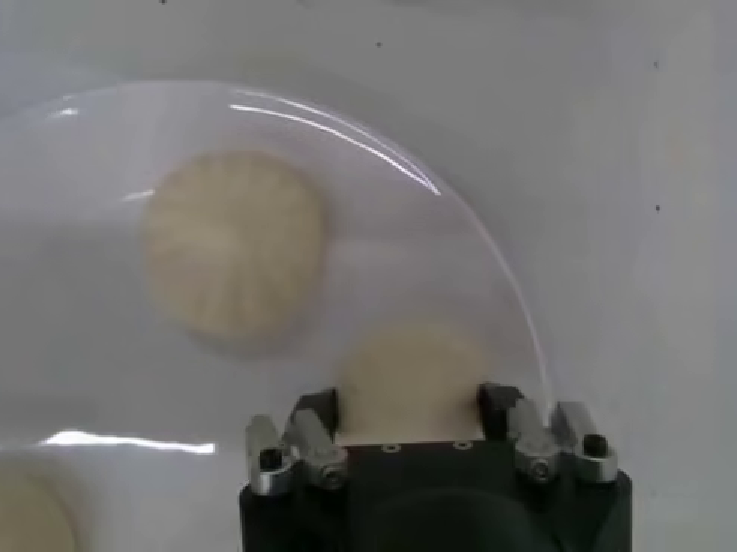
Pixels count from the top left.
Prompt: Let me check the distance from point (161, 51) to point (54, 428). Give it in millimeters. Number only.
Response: 183

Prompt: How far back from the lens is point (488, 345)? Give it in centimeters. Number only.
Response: 26.3

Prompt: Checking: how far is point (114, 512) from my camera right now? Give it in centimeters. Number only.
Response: 21.7

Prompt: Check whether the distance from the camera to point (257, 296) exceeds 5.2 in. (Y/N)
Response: Y

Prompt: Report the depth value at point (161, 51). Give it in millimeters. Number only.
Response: 248

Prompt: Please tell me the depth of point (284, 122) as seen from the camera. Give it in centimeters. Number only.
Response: 23.8

